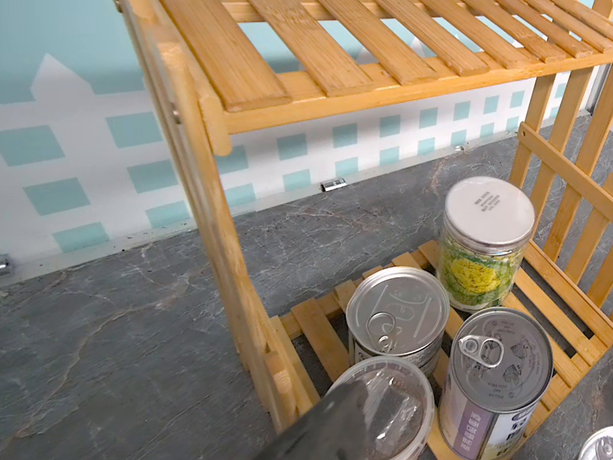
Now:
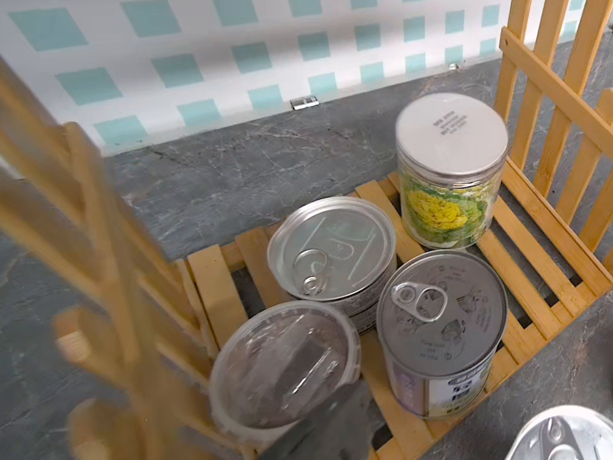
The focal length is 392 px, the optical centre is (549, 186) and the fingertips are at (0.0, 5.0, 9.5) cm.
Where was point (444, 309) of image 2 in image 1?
[502, 356]
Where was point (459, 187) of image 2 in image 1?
[499, 255]
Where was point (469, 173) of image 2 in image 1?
[508, 242]
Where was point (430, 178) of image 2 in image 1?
[475, 247]
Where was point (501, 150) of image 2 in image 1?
[531, 223]
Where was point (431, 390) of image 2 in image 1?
[496, 426]
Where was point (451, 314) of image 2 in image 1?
[508, 360]
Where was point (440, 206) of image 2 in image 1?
[480, 271]
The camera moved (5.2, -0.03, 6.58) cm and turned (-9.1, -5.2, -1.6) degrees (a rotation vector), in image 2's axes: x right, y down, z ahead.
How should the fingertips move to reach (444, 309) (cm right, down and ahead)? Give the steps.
Same point in image 1: (502, 356)
Lens distortion: small
With the camera's turn undone = (502, 356) rotated by (9.1, 5.2, 1.6) degrees = (536, 285)
Shift in x = 536 − 444 = 92 px
Pixels from centre = 536 − 549 = -13 px
Depth = (focal length × move right − pixels from centre × move ahead) / shift = (392 × 5.2 − (-13) × 6.58) / 92 = (2038.4 − (-85.54)) / 92 = 2123.94 / 92 = 23.1 cm
Right of the camera ≈ -6.3 cm
Down from the camera ≈ 6.9 cm
From the fingertips = (right, down, depth) − fingertips = (-6.3, 6.9, 23.1) − (0.0, 5.0, 9.5) = (-6.3, 1.9, 13.6) cm
Would closing now pinch that exact spot? no
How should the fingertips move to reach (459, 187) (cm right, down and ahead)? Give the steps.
Same point in image 1: (499, 255)
Lens distortion: small
With the camera's turn undone = (499, 255) rotated by (9.1, 5.2, 1.6) degrees = (534, 191)
Shift in x = 534 − 459 = 75 px
Pixels from centre = 534 − 549 = -15 px
Depth = (focal length × move right − pixels from centre × move ahead) / shift = (392 × 5.2 − (-15) × 6.58) / 75 = (2038.4 − (-98.7)) / 75 = 2137.1 / 75 = 28.5 cm
Right of the camera = (x − centre x) × depth / focal length = (459 − 549) × 28.5 / 392 = -6.5 cm
Down from the camera = (y − centre y) × depth / focal length = (187 − 186) × 28.5 / 392 = 0.1 cm
From the fingertips = (right, down, depth) − fingertips = (-6.5, 0.1, 28.5) − (0.0, 5.0, 9.5) = (-6.5, -4.9, 19.0) cm
Would closing now pinch that exact spot? no
